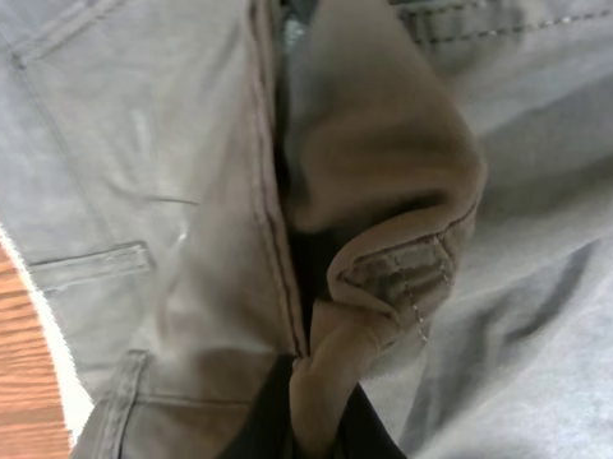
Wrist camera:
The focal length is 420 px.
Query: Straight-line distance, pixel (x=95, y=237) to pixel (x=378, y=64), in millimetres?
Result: 116 millimetres
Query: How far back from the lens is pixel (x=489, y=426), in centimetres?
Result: 14.3 centimetres
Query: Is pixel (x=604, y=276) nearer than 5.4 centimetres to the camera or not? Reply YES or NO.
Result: NO
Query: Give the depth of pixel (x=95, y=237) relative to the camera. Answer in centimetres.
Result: 15.3 centimetres
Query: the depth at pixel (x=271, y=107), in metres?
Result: 0.124 metres
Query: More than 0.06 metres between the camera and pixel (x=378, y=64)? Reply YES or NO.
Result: YES
